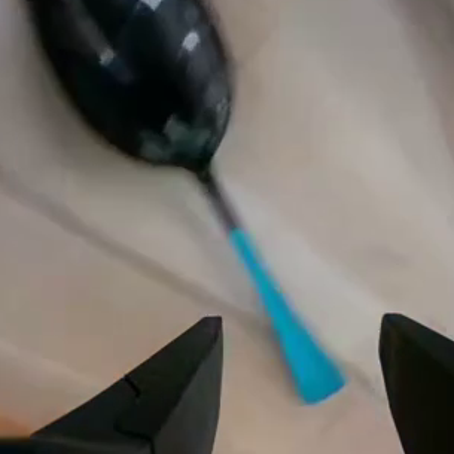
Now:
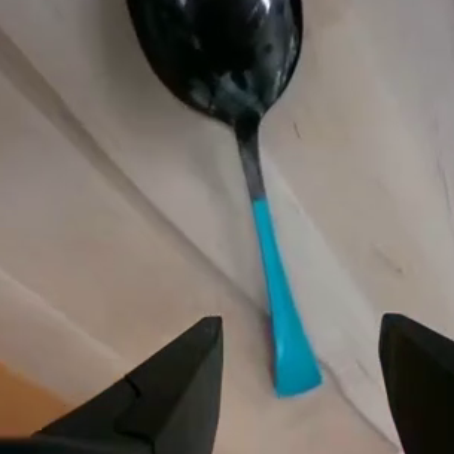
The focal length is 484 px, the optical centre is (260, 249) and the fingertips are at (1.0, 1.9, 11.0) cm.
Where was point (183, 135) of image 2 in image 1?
[144, 186]
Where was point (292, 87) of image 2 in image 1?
[237, 114]
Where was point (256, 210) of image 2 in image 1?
[238, 239]
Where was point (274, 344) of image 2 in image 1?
[286, 356]
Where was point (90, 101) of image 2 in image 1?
[46, 175]
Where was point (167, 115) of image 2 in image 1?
[123, 171]
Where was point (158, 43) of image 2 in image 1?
[94, 111]
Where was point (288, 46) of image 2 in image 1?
[221, 79]
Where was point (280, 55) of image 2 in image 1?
[217, 89]
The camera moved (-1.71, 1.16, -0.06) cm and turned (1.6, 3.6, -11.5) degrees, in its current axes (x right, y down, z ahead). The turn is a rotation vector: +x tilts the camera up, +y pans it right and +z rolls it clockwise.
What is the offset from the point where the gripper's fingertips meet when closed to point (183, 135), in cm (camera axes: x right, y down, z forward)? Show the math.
In image 1: (144, 186)
Lens distortion: small
Without the rotation = (144, 186) rotated by (-1.6, -3.6, 11.5) degrees = (126, 174)
Parallax in x = 126 - 183 = -57 px
Pixels from centre = 126 - 260 = -134 px
Depth = (focal length * move right - pixels from centre * move ahead) / parallax = (484 * (-1.71) - (-134) * (-0.06)) / (-57) = (-827.64 - 8.04) / (-57) = -835.68 / (-57) = 14.7 cm
Right of the camera = (x - centre x) * depth / focal length = (183 - 260) * 14.7 / 484 = -2.3 cm
Down from the camera = (y - centre y) * depth / focal length = (135 - 249) * 14.7 / 484 = -3.5 cm
Offset = (right, down, depth) - fingertips = (-2.3, -3.5, 14.7) - (1.0, 1.9, 11.0) = (-3.3, -5.4, 3.7) cm
Between the fingers? no
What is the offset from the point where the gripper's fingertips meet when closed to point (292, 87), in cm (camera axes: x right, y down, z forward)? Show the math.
In image 1: (237, 114)
Lens distortion: small
Without the rotation = (237, 114) rotated by (-1.6, -3.6, 11.5) degrees = (233, 123)
Parallax in x = 233 - 292 = -59 px
Pixels from centre = 233 - 260 = -27 px
Depth = (focal length * move right - pixels from centre * move ahead) / parallax = (484 * (-1.71) - (-27) * (-0.06)) / (-59) = (-827.64 - 1.62) / (-59) = -829.26 / (-59) = 14.1 cm
Right of the camera = (x - centre x) * depth / focal length = (292 - 260) * 14.1 / 484 = 0.9 cm
Down from the camera = (y - centre y) * depth / focal length = (87 - 249) * 14.1 / 484 = -4.7 cm
Offset = (right, down, depth) - fingertips = (0.9, -4.7, 14.1) - (1.0, 1.9, 11.0) = (-0.1, -6.6, 3.1) cm
Between the fingers? no
